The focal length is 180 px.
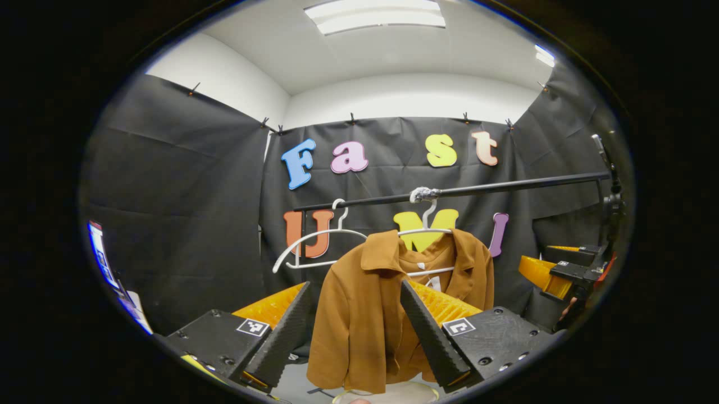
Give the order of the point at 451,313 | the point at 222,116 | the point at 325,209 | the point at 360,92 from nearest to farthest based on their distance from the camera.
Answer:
1. the point at 451,313
2. the point at 325,209
3. the point at 222,116
4. the point at 360,92

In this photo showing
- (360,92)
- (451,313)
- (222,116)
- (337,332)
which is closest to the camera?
(451,313)

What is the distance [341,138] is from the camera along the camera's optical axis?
1.04 metres

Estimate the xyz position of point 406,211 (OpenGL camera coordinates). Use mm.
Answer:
(225, -29, -818)

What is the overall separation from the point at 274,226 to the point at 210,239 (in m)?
0.41

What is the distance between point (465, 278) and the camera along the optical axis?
263 millimetres

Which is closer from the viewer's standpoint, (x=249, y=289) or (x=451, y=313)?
(x=451, y=313)

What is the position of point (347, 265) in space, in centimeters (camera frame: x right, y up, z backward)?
(-1.9, -11.7, -29.6)

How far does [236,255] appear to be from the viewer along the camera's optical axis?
0.76m

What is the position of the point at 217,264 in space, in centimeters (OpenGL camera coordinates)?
(-70.2, -32.9, -64.4)

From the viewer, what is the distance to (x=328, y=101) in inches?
69.96

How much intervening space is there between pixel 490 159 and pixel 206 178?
4.970ft

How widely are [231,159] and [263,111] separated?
1324mm

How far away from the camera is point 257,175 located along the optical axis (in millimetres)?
995

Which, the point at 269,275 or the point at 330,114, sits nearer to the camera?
the point at 269,275

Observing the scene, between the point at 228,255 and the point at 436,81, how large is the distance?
2.63 meters

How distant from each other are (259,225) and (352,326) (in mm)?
955

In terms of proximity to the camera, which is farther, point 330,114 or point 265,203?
point 330,114

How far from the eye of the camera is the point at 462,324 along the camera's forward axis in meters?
0.06

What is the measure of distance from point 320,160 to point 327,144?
0.13 meters

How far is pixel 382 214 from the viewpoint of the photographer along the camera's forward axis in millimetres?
855

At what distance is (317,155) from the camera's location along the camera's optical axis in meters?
1.04

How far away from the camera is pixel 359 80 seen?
68.57 inches
